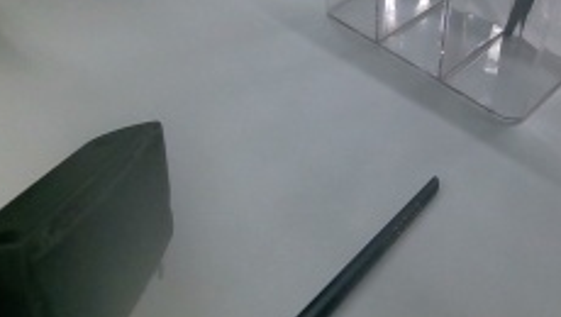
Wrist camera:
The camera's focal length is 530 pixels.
The camera's distance to point column 371, row 313 comes out to 18cm.
Out of point column 420, row 57 and point column 123, row 40, the one further from the camera is point column 123, row 40.
The segment joining point column 371, row 313 and point column 445, row 140 has a length of 8cm.
Between point column 420, row 57 and point column 228, row 215, the distance is 11cm.
